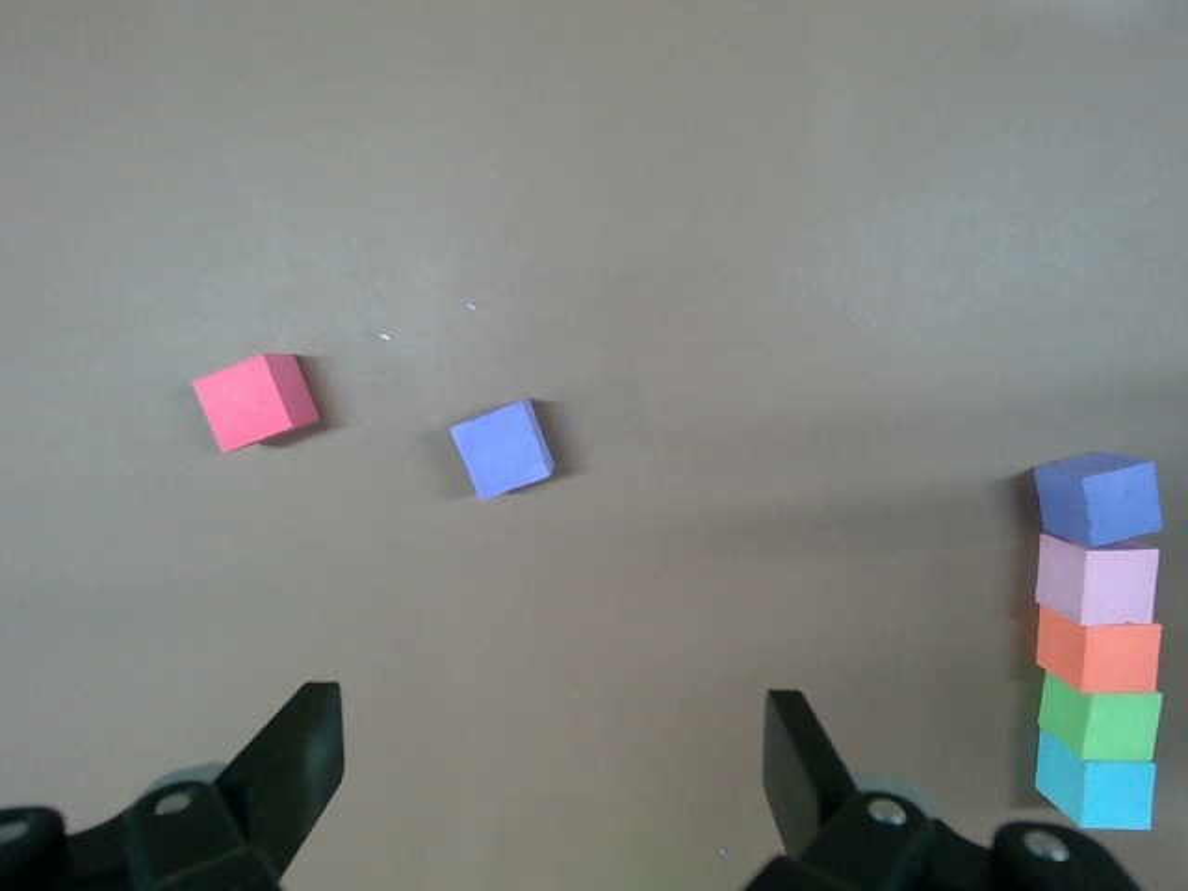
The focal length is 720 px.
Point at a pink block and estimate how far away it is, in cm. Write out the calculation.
Pixel: (257, 400)
Endpoints: (208, 419), (305, 382)
Size in the image = sqrt((305 - 208)^2 + (419 - 382)^2) = 104 px
True size: about 7.8 cm
Distance = focal length * true size / size in the image = 720 * 7.8 / 104 = 54.0 cm
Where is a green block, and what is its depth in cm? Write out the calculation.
Pixel: (1099, 724)
Endpoints: (1091, 759), (1103, 695)
Size in the image = sqrt((1103 - 1091)^2 + (759 - 695)^2) = 65 px
True size: about 5.6 cm
Distance = focal length * true size / size in the image = 720 * 5.6 / 65 = 62.0 cm
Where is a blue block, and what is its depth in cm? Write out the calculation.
Pixel: (502, 444)
Endpoints: (467, 464), (543, 435)
Size in the image = sqrt((543 - 467)^2 + (464 - 435)^2) = 81 px
True size: about 6.3 cm
Distance = focal length * true size / size in the image = 720 * 6.3 / 81 = 56.0 cm
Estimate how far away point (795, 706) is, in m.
0.140
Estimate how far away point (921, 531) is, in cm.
62.8
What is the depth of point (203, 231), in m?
0.588
